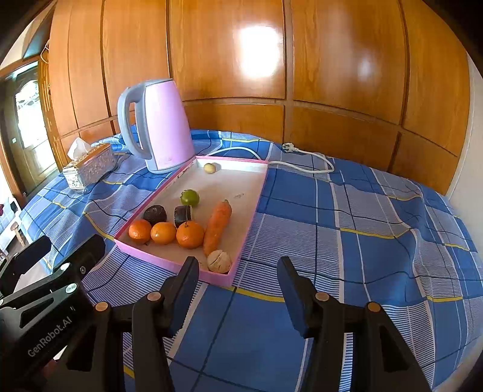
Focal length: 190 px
- Scanning the photo from its left edge to its right, does the centre come before or after the pink electric kettle?
Options: before | after
- after
- If the pale walnut-like fruit at (219, 261) were moved to exactly where the pink electric kettle is, would it look smaller in the photo?
Options: no | yes
- yes
- Which of the green fruit at (190, 197) or the pink electric kettle has the larger y coordinate if y increases downward in the image?
Options: the green fruit | the pink electric kettle
- the green fruit
- Suppose a person claims the pale walnut-like fruit at (219, 261) is farther from the lens than the small yellowish fruit at (209, 168). Is that person right or wrong?
Options: wrong | right
- wrong
- A rope from the camera is just long enough to reach the carrot. Would it reach the small yellowish fruit at (209, 168) too?
Options: no | yes
- no
- To get the silver tissue box at (89, 170) out of the picture by the longest sideways route, do I slide it left or right?
Options: left | right
- right
